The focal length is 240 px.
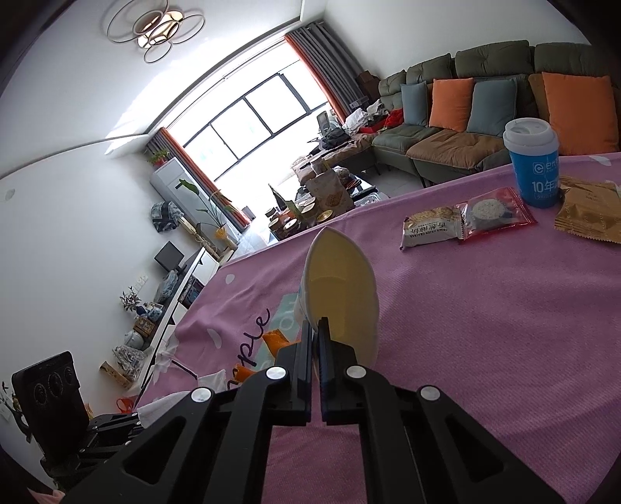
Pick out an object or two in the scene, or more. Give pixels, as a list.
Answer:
- lid (530, 132)

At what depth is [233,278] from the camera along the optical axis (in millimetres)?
393

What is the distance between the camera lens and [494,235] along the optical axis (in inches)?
5.85

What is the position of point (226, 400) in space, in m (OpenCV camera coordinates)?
(-0.031, 0.048, 0.072)

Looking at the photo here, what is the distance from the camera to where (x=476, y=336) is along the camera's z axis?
4.39 inches

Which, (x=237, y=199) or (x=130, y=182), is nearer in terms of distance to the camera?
(x=130, y=182)

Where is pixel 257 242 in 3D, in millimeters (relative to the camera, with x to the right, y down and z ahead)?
(-655, -302, 2801)

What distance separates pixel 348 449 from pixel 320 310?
0.288 feet

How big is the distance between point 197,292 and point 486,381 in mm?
2424

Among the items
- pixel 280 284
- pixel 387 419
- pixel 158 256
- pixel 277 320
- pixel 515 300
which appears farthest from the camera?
pixel 158 256

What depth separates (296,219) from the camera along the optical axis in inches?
42.34

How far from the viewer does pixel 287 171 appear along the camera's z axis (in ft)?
13.58

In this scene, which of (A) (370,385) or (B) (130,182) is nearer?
(A) (370,385)

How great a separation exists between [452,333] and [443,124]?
1.57 meters

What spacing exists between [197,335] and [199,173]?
335.9 centimetres

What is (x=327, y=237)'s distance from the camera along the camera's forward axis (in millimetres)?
133

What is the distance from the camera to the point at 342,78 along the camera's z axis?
2.37 metres

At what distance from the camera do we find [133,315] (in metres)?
1.68
